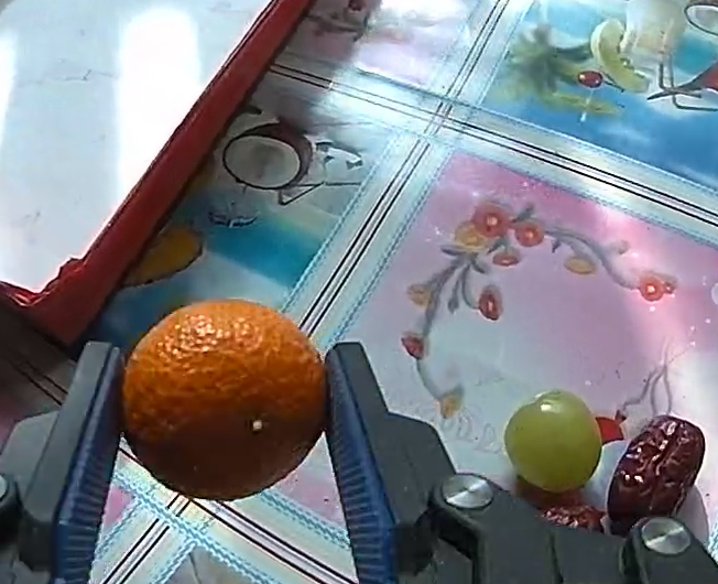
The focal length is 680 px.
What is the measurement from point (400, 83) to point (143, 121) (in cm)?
10.2

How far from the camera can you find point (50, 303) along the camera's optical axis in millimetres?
183

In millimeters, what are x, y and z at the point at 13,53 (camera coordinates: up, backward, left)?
(115, -286, 167)

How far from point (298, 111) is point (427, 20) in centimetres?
7.0

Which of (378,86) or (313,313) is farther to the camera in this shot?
(378,86)

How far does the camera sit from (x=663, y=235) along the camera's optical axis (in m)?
0.21

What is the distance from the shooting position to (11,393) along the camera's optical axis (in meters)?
0.20

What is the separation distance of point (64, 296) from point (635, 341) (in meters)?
0.17

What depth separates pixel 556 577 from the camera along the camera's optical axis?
6.9 cm

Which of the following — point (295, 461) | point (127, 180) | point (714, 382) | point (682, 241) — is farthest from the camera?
point (127, 180)

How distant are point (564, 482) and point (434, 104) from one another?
14.3 centimetres

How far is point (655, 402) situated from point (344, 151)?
0.14 metres

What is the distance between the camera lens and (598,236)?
0.21 meters

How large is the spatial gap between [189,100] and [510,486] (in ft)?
0.60

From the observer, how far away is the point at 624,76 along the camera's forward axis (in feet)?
0.78

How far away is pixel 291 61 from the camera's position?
0.26 metres

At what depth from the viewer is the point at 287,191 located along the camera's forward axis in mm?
230

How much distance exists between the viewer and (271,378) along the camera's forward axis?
4.24 inches

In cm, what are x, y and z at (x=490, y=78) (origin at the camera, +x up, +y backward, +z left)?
(7.8, -24.4, -5.2)

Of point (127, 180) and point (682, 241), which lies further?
point (127, 180)

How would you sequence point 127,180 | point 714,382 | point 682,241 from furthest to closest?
point 127,180 > point 682,241 > point 714,382

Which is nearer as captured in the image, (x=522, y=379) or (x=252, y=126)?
(x=522, y=379)

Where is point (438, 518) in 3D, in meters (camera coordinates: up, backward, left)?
(-0.028, -0.080, -0.011)
